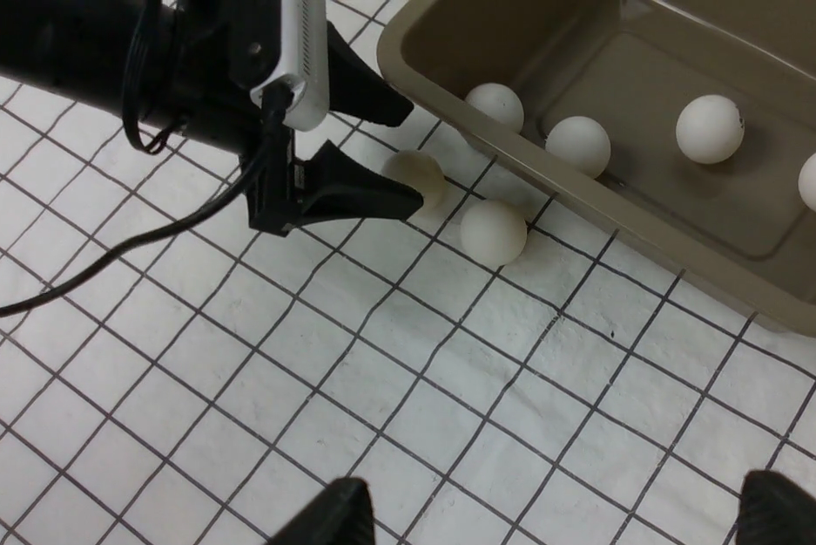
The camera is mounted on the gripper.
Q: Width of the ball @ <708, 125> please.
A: 3.9 cm.
